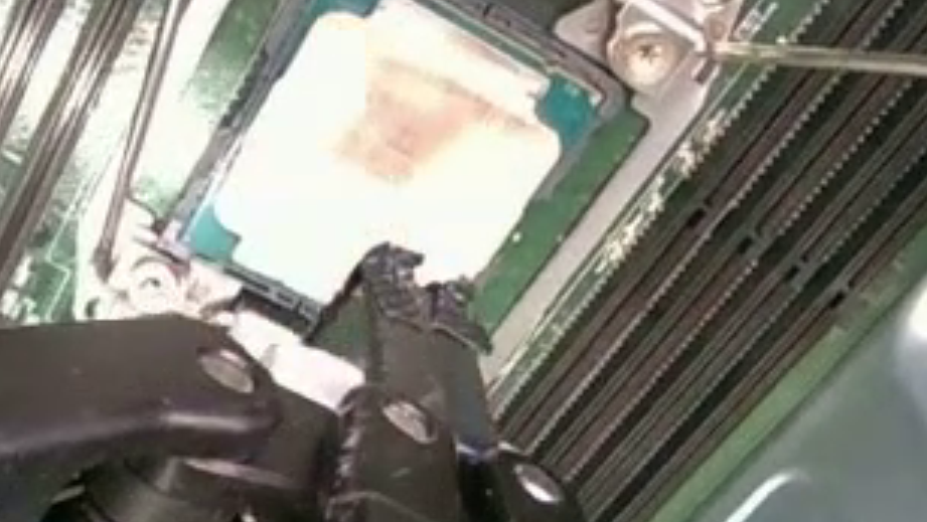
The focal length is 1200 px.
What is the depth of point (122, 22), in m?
0.18
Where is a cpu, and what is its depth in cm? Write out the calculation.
Location: (394, 113)
Edges: (309, 300), (465, 31)
Apparent span = √((465 − 309)² + (300 − 31)²) = 311 px
True span ≈ 4.9 cm
Depth = focal length × true span / apparent span = 1200 × 4.9 / 311 = 18.9 cm
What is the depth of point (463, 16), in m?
0.17
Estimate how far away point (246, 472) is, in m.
0.11
